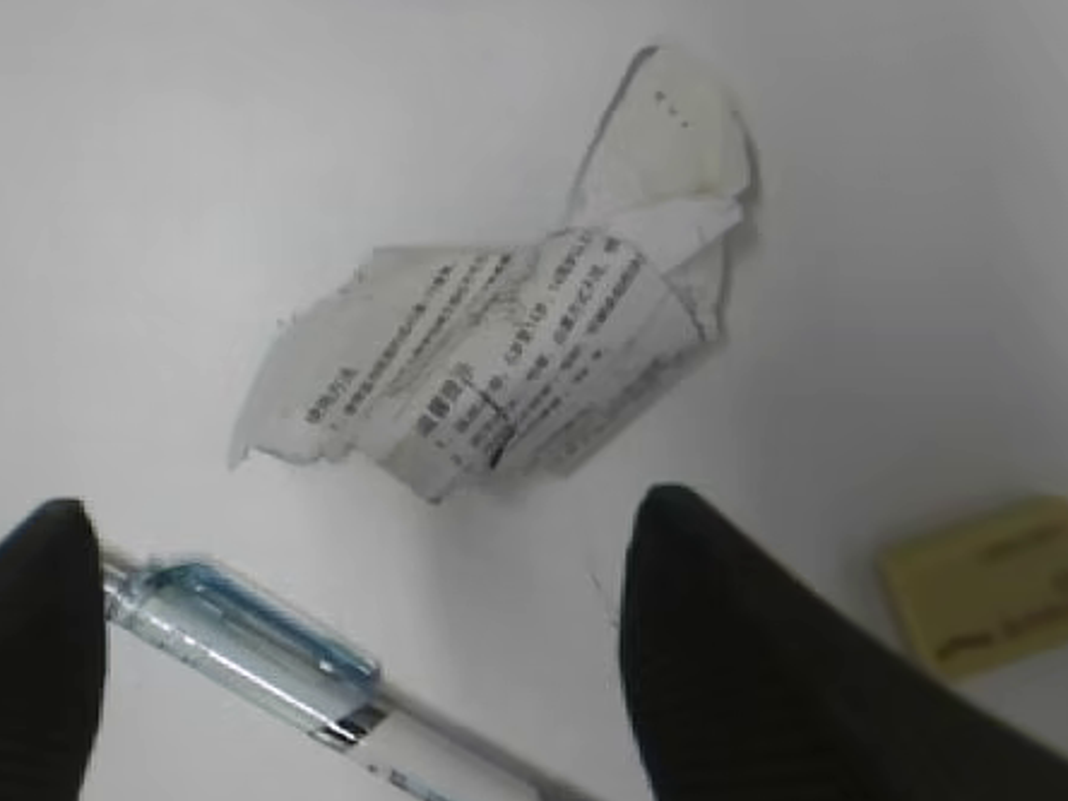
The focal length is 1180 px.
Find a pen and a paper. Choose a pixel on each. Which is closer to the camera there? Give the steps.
Pen: at (328, 705), depth ≈ 20.4 cm
Paper: at (506, 357), depth ≈ 17.0 cm
Comparison: 17.0 < 20.4
Closer: paper
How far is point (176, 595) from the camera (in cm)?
20.8
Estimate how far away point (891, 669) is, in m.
0.09
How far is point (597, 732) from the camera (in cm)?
20.8
